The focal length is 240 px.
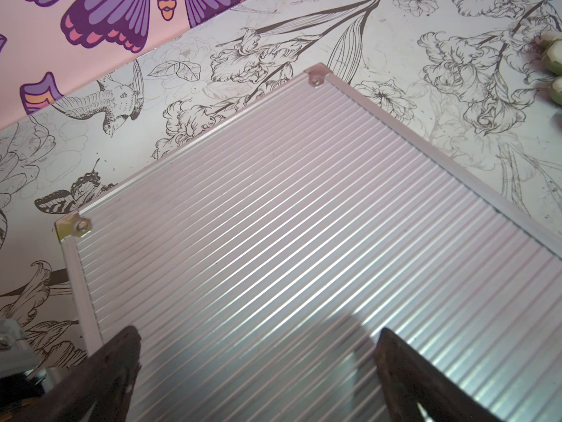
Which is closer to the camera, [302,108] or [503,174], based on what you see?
[302,108]

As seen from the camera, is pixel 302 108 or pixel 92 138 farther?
pixel 92 138

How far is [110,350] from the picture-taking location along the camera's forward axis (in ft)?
0.242

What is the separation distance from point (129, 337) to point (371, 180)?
13.5cm

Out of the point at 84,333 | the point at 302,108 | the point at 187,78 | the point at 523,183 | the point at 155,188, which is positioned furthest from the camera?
the point at 187,78

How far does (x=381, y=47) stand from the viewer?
287mm

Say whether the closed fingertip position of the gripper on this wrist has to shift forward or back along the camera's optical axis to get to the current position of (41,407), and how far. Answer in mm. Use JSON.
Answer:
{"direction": "back", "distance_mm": 43}

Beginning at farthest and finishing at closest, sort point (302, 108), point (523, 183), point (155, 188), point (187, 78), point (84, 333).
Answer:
point (187, 78) > point (523, 183) > point (302, 108) > point (155, 188) > point (84, 333)

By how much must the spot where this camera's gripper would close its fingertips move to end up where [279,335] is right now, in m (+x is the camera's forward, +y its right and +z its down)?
(0.011, 0.009, 0.003)

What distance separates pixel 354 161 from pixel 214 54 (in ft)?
0.795

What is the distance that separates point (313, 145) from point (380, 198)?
49 mm

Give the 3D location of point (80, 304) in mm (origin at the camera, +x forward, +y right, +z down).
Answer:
(109, -100, 44)

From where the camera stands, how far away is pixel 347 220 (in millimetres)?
130

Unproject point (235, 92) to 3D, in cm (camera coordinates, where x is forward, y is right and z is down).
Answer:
(25.9, -5.2, -12.4)

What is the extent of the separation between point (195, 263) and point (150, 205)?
0.045 m

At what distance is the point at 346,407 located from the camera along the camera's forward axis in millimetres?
98

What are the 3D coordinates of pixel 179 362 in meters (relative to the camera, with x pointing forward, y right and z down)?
(0.101, -0.045, 0.063)

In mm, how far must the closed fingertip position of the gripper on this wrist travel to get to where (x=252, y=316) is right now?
15

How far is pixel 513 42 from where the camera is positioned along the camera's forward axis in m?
0.288

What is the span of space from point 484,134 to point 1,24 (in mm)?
487

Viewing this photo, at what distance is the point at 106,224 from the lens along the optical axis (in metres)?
0.126

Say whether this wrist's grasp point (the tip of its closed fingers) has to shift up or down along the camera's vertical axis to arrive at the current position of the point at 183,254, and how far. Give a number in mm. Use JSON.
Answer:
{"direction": "up", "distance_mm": 28}

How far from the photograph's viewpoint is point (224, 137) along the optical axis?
0.152 meters

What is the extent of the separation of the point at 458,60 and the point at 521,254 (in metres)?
0.247

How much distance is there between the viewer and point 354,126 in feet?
0.517

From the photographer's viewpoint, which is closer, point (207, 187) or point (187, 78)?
point (207, 187)

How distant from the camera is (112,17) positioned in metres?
0.268
